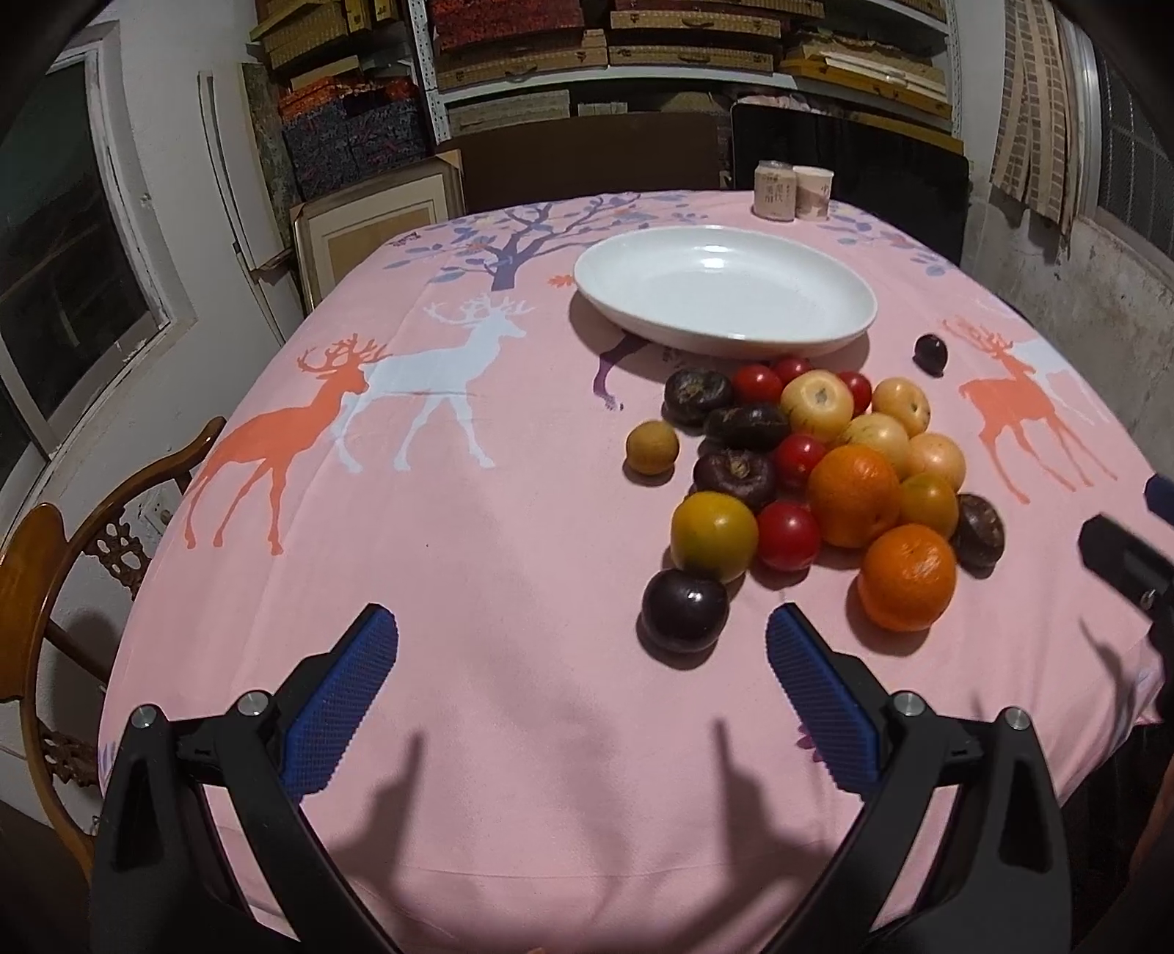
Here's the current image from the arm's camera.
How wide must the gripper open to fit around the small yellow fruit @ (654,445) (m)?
0.026 m
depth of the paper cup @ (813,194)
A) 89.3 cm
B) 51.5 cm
B
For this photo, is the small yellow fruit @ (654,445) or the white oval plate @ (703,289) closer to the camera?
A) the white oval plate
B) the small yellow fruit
B
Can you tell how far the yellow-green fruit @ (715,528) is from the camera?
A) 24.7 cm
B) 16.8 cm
B
